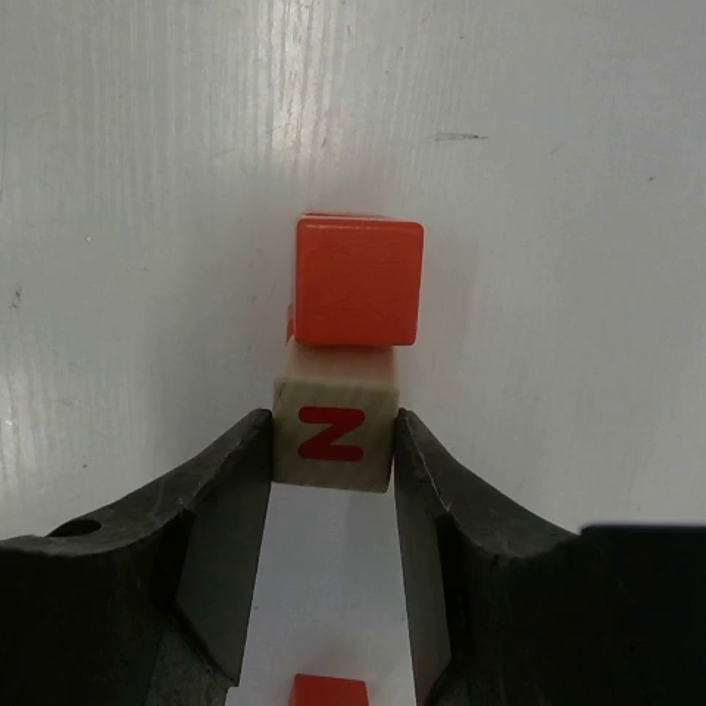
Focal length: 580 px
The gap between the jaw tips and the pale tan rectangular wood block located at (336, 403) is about 0.017 m.
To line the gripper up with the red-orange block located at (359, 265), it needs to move 0.007 m to the right.
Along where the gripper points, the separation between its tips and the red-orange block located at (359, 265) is 0.020 m.
